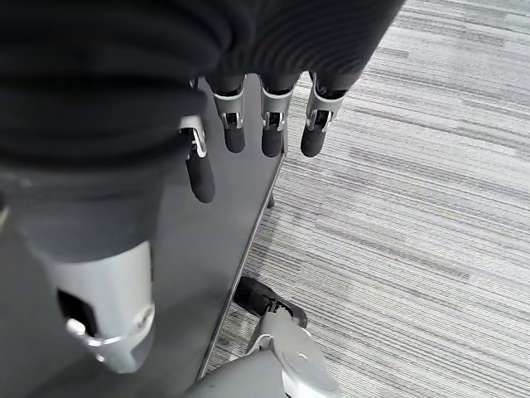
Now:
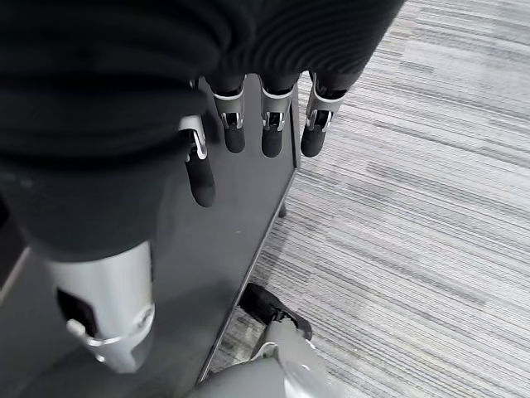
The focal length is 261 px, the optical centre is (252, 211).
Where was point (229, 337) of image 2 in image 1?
[225, 332]
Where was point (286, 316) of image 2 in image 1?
[280, 306]
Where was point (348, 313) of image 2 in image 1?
[341, 297]
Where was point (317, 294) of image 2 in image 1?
[310, 281]
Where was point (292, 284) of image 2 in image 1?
[284, 274]
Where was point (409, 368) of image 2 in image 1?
[403, 345]
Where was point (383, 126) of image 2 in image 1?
[363, 111]
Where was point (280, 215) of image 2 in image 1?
[268, 206]
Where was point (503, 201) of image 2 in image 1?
[480, 177]
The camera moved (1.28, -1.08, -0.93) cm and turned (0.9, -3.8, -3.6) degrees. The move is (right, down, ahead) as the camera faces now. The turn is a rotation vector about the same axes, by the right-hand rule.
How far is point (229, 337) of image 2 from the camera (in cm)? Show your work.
Match in image 1: (225, 332)
Lens distortion: small
Without the rotation = (225, 332) rotated by (-0.9, 3.8, 3.6) degrees = (235, 335)
Parallax in x = 235 - 229 = 6 px, too small to triangulate
Depth by eye ≈ 61.1 cm
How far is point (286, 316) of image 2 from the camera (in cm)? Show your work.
Match in image 1: (280, 306)
Lens distortion: small
Without the rotation = (280, 306) rotated by (-0.9, 3.8, 3.6) degrees = (292, 314)
Parallax in x = 292 - 286 = 6 px, too small to triangulate
Depth by eye ≈ 53.5 cm
